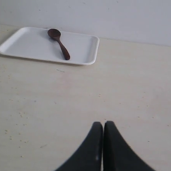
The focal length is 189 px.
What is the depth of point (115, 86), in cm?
44.9
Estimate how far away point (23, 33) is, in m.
0.617
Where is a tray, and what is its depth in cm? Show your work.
Location: (25, 46)
Edges: (7, 39), (97, 51)
Apparent span = √((97 − 7)² + (51 − 39)²) = 91 px
Real span ≈ 26.2 cm
Depth = focal length × real span ÷ apparent span = 189 × 26.2 ÷ 91 = 54.4 cm
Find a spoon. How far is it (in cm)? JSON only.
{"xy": [58, 42], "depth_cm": 57.4}
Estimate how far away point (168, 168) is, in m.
0.295
